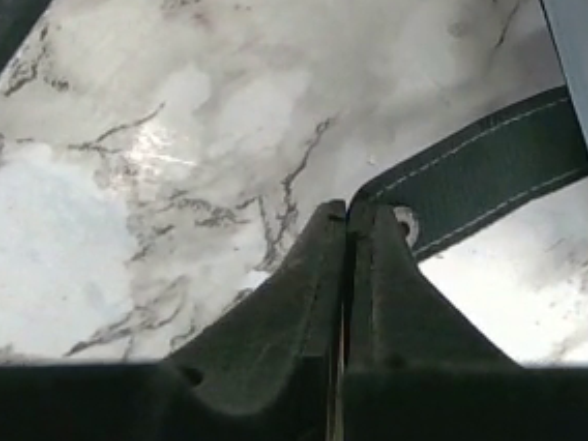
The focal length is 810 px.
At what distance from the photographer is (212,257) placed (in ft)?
0.641

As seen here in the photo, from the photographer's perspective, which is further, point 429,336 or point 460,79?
point 460,79

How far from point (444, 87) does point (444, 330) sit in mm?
99

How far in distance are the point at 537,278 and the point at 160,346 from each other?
96 millimetres

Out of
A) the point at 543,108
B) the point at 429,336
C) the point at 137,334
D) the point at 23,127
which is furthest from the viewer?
the point at 137,334

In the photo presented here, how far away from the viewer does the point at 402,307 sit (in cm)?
9.6

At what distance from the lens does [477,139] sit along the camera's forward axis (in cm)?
15.6

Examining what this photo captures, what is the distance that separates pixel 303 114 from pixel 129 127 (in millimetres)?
37

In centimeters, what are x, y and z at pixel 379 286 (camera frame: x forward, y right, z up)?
(10.4, 1.1, -0.8)

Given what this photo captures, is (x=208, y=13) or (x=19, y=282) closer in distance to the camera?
(x=208, y=13)

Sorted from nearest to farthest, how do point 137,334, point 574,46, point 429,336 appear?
point 429,336 < point 574,46 < point 137,334

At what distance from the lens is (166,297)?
0.200 metres

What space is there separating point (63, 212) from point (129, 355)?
0.042 metres

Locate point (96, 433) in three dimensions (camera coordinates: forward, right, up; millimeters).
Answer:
(35, -8, -8)

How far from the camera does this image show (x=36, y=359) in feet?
0.676

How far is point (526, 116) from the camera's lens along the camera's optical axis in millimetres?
154

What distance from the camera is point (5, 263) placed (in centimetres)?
19.2

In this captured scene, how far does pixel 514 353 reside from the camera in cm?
21.9

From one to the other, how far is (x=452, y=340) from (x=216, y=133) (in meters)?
0.104

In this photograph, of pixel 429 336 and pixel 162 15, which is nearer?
pixel 429 336

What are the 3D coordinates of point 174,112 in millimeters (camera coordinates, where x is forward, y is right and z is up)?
(176, -25, 23)

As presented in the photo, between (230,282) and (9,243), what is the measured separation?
5.0 centimetres

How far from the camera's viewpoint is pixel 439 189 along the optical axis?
158 millimetres
